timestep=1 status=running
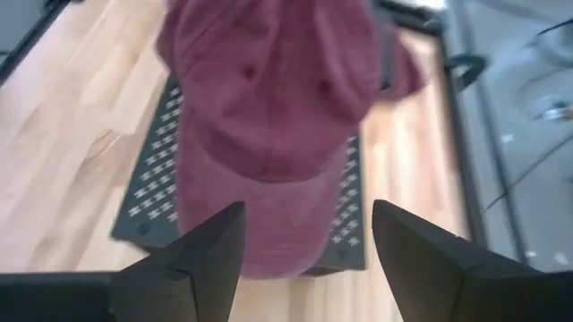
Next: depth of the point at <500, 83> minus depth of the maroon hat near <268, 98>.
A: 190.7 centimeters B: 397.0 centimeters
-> A
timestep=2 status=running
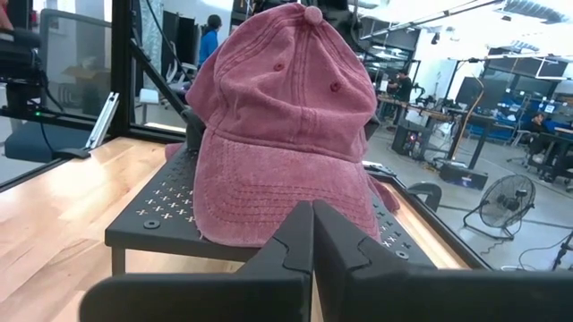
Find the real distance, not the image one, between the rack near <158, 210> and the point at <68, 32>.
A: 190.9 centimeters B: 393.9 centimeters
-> A
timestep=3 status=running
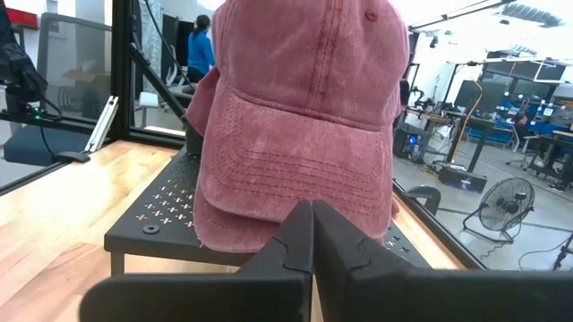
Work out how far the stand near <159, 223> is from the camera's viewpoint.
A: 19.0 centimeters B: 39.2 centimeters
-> A
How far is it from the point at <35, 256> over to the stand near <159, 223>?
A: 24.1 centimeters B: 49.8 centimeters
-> A
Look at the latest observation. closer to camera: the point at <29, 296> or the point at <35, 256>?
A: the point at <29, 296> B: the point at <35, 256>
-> A
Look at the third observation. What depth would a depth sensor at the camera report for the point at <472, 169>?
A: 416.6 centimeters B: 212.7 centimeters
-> A
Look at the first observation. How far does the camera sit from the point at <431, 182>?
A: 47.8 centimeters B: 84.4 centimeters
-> A
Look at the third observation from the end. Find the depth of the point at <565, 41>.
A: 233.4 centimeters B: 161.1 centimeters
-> A
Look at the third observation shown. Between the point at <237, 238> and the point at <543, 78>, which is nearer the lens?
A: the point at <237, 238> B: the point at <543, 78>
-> A
